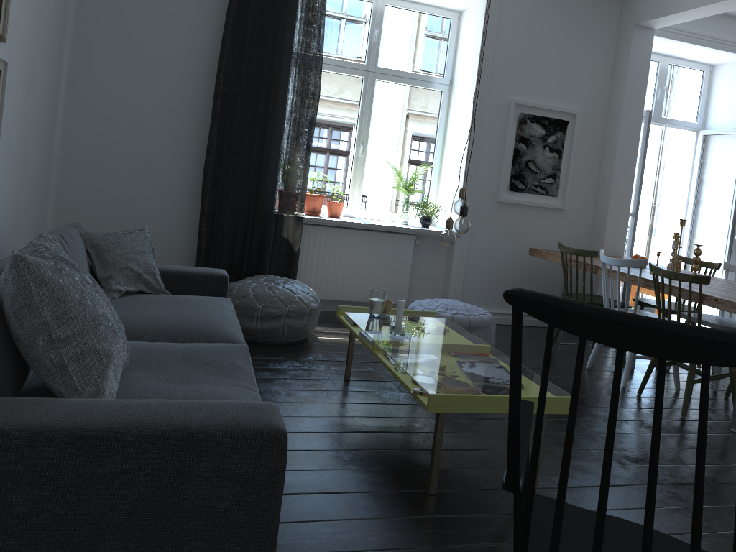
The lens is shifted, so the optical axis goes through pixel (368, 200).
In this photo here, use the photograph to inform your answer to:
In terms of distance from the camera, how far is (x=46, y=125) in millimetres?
3934

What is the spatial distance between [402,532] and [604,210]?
13.8ft

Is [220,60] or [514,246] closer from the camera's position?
[220,60]

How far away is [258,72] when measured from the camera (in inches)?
185

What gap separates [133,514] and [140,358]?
87 cm

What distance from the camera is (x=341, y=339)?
14.4ft

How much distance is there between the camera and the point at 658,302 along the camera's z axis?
3.87 meters

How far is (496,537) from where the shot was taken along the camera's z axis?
2100 mm

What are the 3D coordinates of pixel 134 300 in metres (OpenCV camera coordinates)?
(-1.17, 0.50, 3.17)

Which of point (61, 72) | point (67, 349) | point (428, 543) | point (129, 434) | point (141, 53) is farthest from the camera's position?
point (141, 53)

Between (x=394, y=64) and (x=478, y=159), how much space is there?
115 centimetres

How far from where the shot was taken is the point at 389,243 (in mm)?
5270

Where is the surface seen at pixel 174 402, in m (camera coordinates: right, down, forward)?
(-0.51, 0.53, 1.65)

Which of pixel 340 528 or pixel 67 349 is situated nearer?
pixel 67 349

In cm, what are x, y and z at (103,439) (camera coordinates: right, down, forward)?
(-61, 55, 145)

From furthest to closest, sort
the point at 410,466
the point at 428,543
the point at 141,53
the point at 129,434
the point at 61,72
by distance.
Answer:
the point at 141,53
the point at 61,72
the point at 410,466
the point at 428,543
the point at 129,434

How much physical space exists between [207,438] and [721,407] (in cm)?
356

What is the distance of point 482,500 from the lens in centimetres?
234

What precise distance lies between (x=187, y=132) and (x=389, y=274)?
6.48 feet

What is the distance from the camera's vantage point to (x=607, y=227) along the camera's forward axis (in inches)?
220

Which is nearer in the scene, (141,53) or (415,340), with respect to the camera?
(141,53)

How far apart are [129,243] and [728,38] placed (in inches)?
226

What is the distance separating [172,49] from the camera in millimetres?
4667
